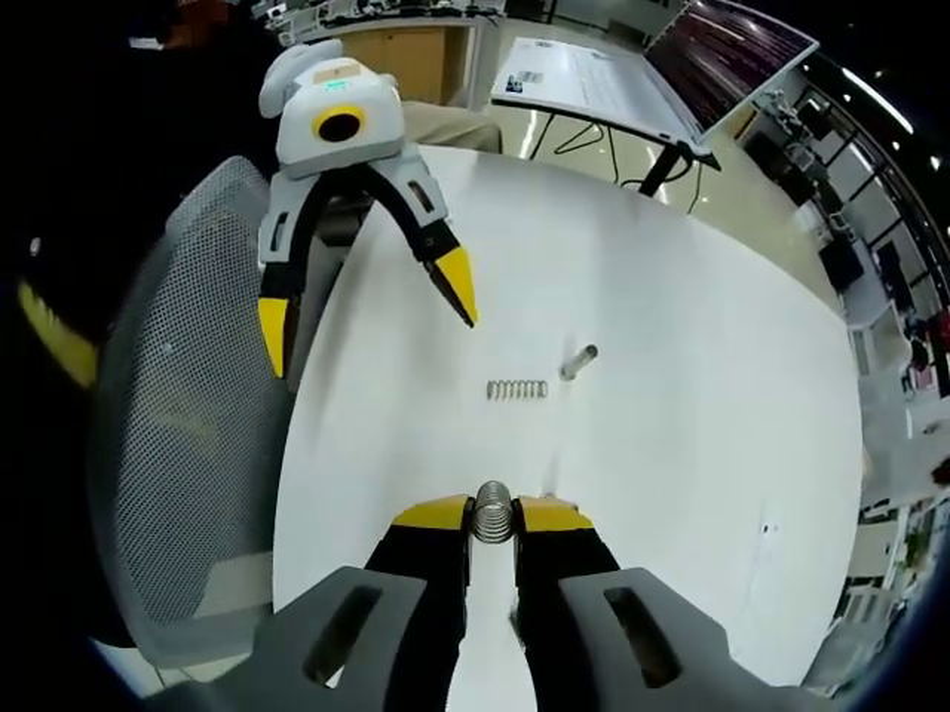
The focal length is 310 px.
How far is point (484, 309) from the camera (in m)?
0.303
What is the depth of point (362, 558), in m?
0.217
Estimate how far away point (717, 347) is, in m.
0.326
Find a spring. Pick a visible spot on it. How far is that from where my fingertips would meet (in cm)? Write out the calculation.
Where the fingertips would meet: at (496, 505), depth ≈ 12.5 cm
Spring: at (499, 389), depth ≈ 27.8 cm
Ahead = object depth − fingertip depth = 27.8 − 12.5 = 15.3 cm
Right of the fingertips ≈ 0.7 cm
Down from the fingertips ≈ -3.8 cm
Distance = √(ahead² + right² + down²) = √(15.3² + 0.7² + (-3.8)²) = 15.8 cm
